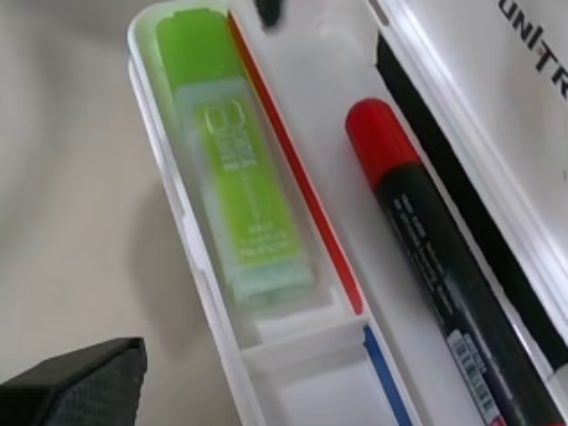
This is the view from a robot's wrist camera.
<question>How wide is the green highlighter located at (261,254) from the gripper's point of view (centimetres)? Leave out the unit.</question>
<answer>2.2</answer>
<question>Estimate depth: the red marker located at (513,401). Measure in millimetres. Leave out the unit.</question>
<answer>181</answer>
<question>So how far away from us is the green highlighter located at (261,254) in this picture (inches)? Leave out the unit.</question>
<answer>7.8</answer>
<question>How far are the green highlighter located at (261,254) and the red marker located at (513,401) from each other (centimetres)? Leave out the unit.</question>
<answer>7.9</answer>
